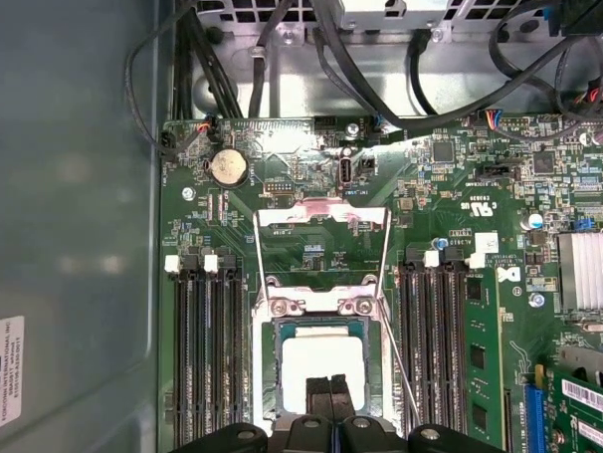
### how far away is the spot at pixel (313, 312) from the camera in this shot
The camera is 8 in from the spot at pixel (313, 312).

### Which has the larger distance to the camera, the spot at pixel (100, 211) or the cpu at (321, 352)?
That would be the cpu at (321, 352).

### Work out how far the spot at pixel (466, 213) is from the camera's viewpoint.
About 9 in from the camera.

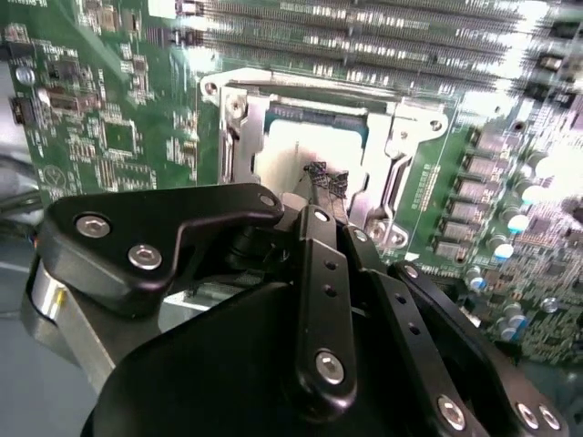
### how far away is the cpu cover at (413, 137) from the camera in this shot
The camera is 6 in from the cpu cover at (413, 137).

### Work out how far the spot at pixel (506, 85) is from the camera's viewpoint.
About 5 in from the camera.

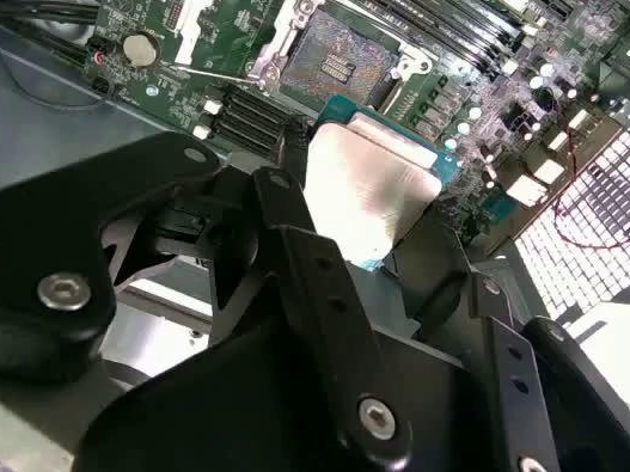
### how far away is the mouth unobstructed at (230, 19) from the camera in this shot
The camera is 11 in from the mouth unobstructed at (230, 19).

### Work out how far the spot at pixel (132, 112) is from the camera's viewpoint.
About 12 in from the camera.

